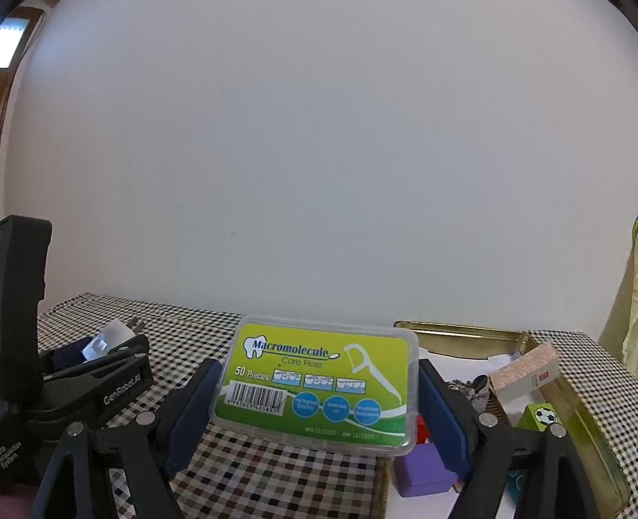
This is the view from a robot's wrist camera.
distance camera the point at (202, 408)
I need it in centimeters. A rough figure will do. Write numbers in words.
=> eight centimetres
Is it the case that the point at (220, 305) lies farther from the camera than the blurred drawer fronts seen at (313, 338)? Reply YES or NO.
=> not in the image
